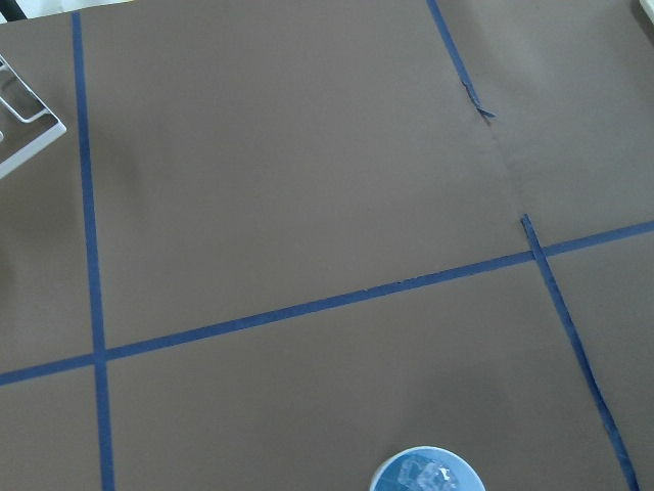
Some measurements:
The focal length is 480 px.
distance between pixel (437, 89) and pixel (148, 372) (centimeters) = 39.8
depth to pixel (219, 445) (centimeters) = 38.1
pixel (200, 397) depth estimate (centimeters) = 39.3
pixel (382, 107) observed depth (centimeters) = 49.8
